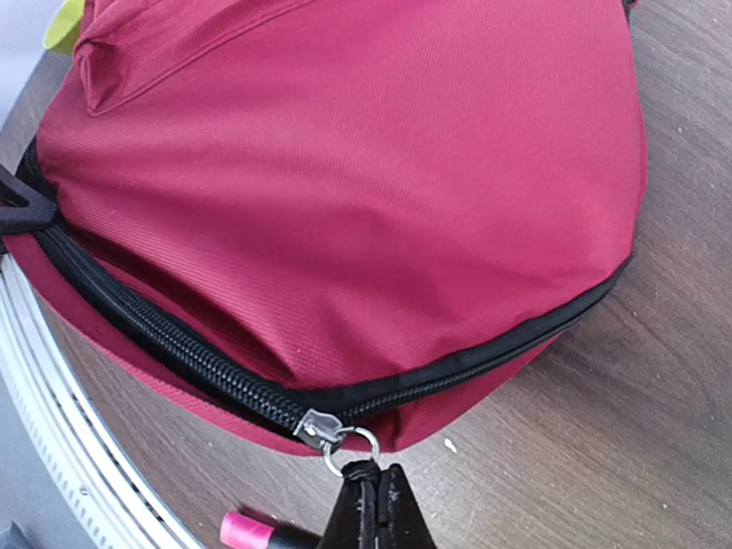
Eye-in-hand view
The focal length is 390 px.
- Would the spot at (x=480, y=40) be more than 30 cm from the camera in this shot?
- no
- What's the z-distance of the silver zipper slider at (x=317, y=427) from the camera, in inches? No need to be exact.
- About 4 in from the camera.
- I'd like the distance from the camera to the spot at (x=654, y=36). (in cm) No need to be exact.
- The spot at (x=654, y=36) sits about 18 cm away.
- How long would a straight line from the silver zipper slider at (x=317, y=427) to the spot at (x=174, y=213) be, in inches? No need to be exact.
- ~4 in
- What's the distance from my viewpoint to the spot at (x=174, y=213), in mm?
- The depth is 133 mm.
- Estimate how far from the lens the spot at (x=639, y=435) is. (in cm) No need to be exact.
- It's 16 cm away.
